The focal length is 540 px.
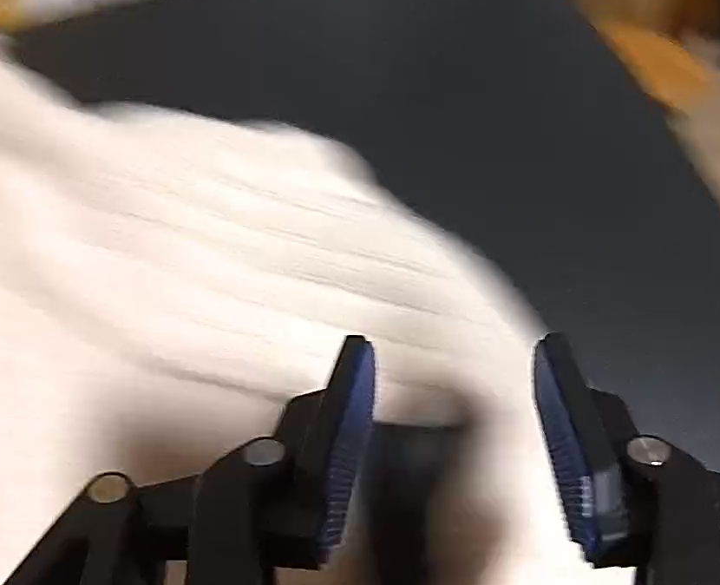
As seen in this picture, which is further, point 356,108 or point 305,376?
point 356,108

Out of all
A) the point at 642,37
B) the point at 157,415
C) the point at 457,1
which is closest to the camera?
the point at 157,415

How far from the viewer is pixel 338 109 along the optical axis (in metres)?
0.306

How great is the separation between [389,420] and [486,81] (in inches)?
8.95

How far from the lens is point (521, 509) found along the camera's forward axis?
0.618ft

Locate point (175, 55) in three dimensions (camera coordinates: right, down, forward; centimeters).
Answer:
(-13.8, -16.2, 34.0)

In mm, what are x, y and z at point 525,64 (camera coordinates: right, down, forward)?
(111, -155, 328)

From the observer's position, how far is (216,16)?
365mm

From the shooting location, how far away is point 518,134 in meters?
0.294

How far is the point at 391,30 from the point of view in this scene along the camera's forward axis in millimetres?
348

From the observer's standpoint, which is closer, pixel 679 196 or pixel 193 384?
pixel 193 384

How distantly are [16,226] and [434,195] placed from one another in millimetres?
234

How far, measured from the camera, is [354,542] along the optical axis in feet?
0.623

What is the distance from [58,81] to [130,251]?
0.194m

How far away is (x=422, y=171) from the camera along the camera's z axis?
0.281 meters

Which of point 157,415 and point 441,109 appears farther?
point 441,109

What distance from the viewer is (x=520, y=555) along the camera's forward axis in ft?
0.587

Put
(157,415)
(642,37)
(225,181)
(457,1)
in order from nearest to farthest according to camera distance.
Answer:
(157,415) < (225,181) < (457,1) < (642,37)

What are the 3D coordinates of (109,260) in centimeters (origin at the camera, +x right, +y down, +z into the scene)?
(-12.4, -1.2, 24.3)

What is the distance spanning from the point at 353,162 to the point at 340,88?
65mm

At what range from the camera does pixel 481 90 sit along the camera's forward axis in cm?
31.4

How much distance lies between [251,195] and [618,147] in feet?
0.712

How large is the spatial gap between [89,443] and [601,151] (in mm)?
311
